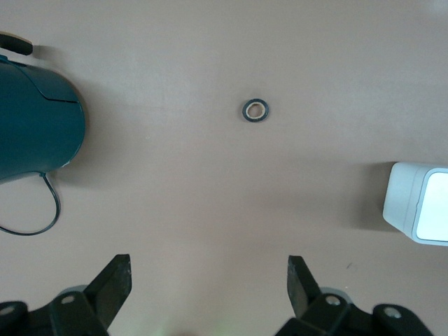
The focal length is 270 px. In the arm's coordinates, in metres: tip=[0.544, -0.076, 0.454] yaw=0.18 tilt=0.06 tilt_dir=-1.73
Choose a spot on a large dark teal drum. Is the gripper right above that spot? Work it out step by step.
Large dark teal drum: at (35, 119)
Where the gripper would land: (225, 169)
Error right in the picture ≈ -0.315 m
Error up in the picture ≈ 0.111 m
Picture right, in the arm's axes = (cos(yaw), sin(yaw)) = (cos(0.18), sin(0.18)) = (0.984, 0.179)
Picture up, in the arm's axes = (-sin(yaw), cos(yaw)) = (-0.179, 0.984)
Move = error right × picture right + error up × picture up = -0.315 × (0.984, 0.179) + 0.111 × (-0.179, 0.984) = (-0.330, 0.053) m
New position = tip + move = (0.544, -0.076) + (-0.330, 0.053) = (0.214, -0.023) m
Distance to move = √((-0.330)² + 0.053²) = 0.334 m
Lined up (within 0.02 m)? 0.334 ≥ 0.02, so no
